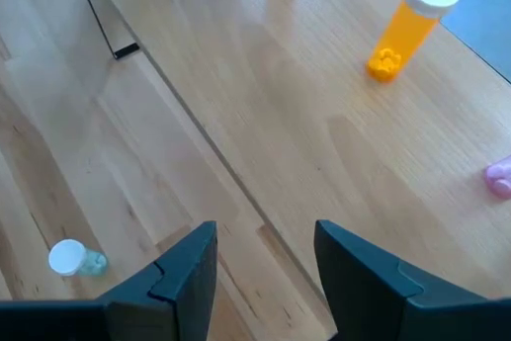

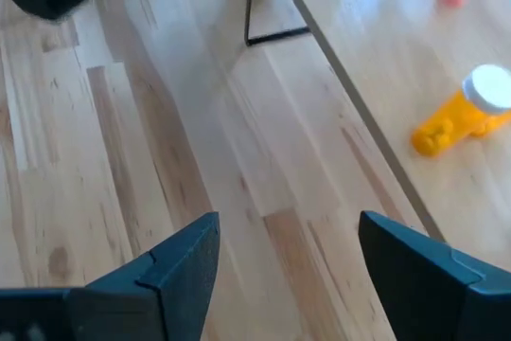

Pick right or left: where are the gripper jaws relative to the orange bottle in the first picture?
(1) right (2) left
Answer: (2) left
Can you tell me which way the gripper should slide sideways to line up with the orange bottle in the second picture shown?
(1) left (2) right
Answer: (2) right
